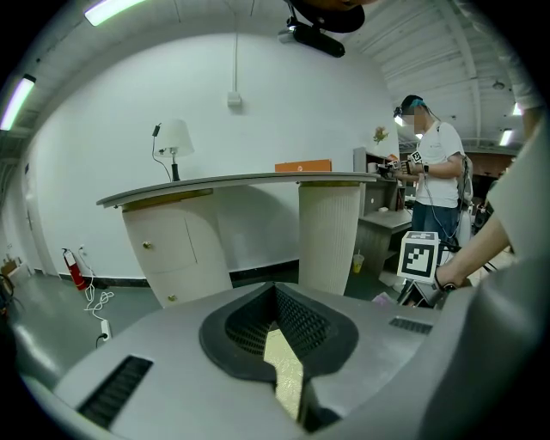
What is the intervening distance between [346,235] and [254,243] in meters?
0.647

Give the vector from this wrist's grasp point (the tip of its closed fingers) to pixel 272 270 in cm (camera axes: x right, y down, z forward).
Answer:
(-1.2, 36.8, 93.8)

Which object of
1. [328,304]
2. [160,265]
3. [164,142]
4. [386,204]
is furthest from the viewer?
[386,204]

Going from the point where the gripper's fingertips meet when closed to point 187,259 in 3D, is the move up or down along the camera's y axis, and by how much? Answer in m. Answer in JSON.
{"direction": "down", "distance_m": 0.082}

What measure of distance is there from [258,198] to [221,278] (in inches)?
21.73

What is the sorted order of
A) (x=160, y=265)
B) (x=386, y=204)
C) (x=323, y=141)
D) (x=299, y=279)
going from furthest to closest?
1. (x=386, y=204)
2. (x=323, y=141)
3. (x=299, y=279)
4. (x=160, y=265)

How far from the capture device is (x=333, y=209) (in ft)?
1.550

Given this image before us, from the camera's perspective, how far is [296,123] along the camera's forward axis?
82.2cm

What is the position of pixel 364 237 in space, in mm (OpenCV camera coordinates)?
(823, 158, 1025)

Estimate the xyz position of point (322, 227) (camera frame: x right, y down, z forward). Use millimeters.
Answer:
(201, 29, 509)

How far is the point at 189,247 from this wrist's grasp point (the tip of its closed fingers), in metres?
0.412

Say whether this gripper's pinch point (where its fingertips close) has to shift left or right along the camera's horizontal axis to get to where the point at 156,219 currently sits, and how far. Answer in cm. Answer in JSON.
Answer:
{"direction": "left", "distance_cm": 36.1}

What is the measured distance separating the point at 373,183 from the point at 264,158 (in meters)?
1.123

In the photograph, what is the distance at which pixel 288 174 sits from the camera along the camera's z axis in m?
0.357

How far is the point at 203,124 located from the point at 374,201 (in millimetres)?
1671

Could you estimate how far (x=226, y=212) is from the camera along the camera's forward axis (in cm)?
85.2

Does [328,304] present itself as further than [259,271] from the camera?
No

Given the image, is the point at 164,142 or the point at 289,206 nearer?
the point at 164,142

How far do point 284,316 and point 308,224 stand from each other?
499mm

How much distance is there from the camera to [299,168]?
1.711ft

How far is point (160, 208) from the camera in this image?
317mm

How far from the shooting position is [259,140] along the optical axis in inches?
31.46

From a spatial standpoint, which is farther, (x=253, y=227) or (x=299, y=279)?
(x=253, y=227)

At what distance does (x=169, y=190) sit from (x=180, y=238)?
0.171 meters

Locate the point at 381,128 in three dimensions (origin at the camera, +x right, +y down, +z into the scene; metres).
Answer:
(0.987, -0.843, 0.837)

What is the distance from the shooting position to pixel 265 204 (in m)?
0.907

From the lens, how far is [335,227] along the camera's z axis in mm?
491
